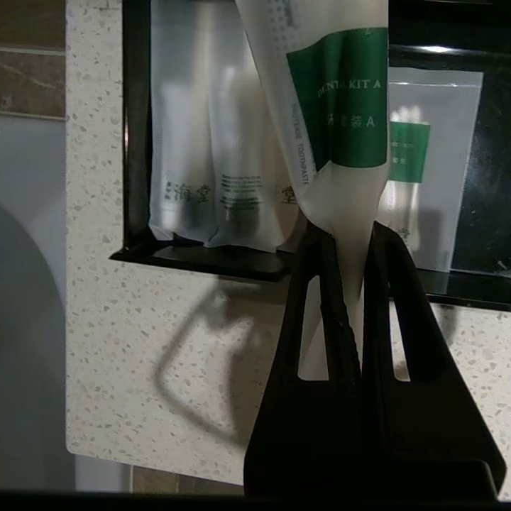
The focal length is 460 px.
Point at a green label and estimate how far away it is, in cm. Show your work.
Position in the image: (337, 69)
Edges: (336, 33), (345, 165)
Size in pixels = sqrt((345 - 336)^2 + (165 - 33)^2) = 132 px
True size ≈ 3.0 cm
Distance = focal length * true size / size in pixels = 460 * 3.0 / 132 = 10.5 cm
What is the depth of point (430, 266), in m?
0.241
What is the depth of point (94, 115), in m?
0.267
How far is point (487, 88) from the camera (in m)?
0.222
